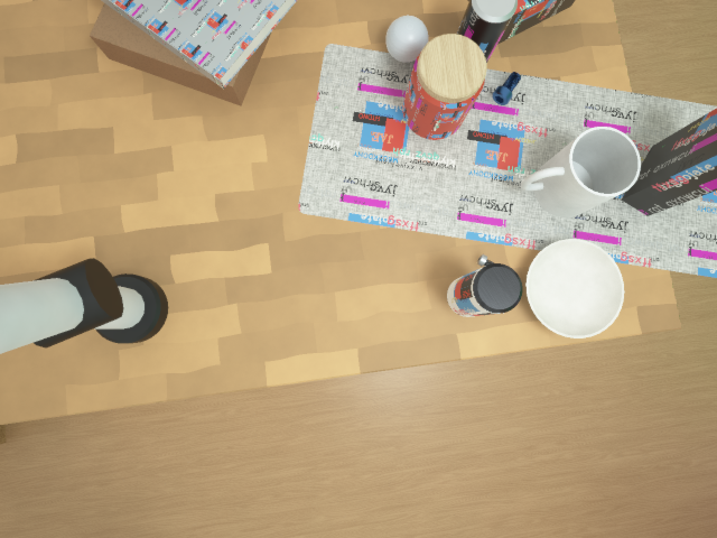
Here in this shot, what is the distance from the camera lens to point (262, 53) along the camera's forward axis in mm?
679

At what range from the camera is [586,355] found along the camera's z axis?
63.00 inches

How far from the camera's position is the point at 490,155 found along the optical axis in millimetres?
675

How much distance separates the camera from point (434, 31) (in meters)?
0.695

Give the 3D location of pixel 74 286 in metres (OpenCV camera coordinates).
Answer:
(-0.257, 0.016, 0.449)

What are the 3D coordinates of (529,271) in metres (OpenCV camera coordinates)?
(0.217, 0.004, 0.628)

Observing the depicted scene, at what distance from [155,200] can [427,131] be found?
36.8 cm

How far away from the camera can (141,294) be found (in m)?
0.599

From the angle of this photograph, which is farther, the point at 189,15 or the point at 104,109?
the point at 104,109

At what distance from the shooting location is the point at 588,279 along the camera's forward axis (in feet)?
2.148

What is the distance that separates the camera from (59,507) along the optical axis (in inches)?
58.32

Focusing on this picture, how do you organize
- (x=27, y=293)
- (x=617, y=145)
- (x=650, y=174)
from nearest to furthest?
1. (x=27, y=293)
2. (x=617, y=145)
3. (x=650, y=174)

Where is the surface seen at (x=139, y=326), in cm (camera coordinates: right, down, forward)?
(-26.3, 6.9, 59.4)

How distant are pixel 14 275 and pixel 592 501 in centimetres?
164.6

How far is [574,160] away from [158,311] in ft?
1.887

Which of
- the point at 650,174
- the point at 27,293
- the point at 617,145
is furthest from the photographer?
the point at 650,174

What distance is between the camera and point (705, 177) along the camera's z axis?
541 millimetres

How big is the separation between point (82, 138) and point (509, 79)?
57.7 cm

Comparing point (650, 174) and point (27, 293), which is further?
point (650, 174)

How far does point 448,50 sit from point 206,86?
31.2 cm

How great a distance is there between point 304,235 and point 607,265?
396 millimetres

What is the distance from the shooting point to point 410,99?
613 mm

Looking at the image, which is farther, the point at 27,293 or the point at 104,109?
the point at 104,109
